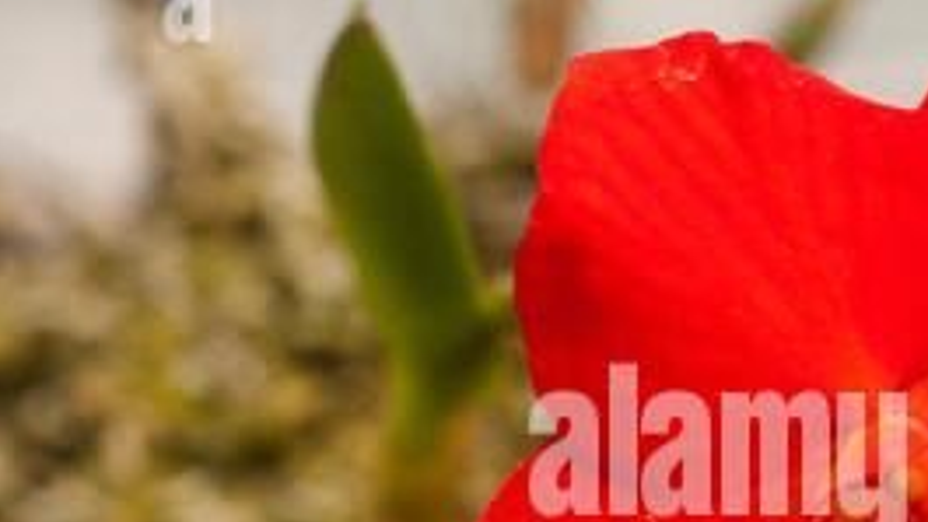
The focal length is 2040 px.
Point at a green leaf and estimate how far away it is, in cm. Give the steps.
Pixel: (400, 232)
Edge pixels: (348, 22), (449, 408)
Size in pixels = √((449 - 348)² + (408 - 22)²) = 399 px
True size ≈ 3.1 cm
Distance = focal length · true size / size in pixels = 2040 · 3.1 / 399 = 15.8 cm
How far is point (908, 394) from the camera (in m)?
0.120
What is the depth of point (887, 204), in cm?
11.4
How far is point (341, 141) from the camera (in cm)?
15.5
